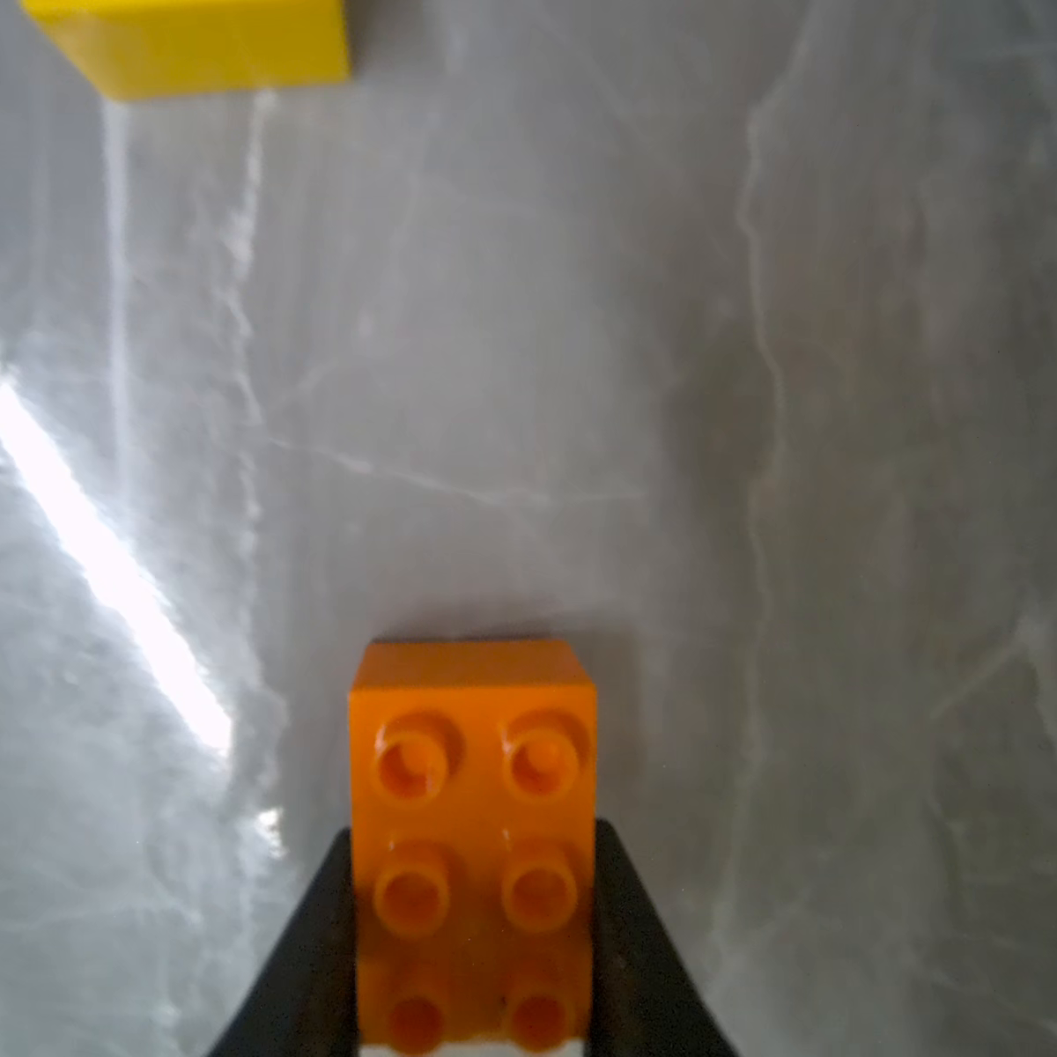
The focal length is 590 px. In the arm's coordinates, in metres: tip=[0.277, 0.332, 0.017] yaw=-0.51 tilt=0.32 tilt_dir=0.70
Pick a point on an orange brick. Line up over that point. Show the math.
Orange brick: pixel (472, 734)
Where the gripper would land: (450, 864)
Offset right in the image ≈ 0.000 m
Offset up in the image ≈ 0.029 m
Image right, in the arm's axes = (cos(yaw), sin(yaw)) = (cos(-0.51), sin(-0.51)) = (0.873, -0.488)
Image up, in the arm's axes = (-sin(yaw), cos(yaw)) = (0.488, 0.873)
Move = offset right × image right + offset up × image up = 0.000 × (0.873, -0.488) + 0.029 × (0.488, 0.873) = (0.014, 0.025) m
Target = tip + move = (0.277, 0.332) + (0.014, 0.025) = (0.291, 0.357) m
Distance to move = √(0.014² + 0.025²) = 0.029 m
Lined up before moving (within 0.02 m)? 0.029 ≥ 0.02, so no
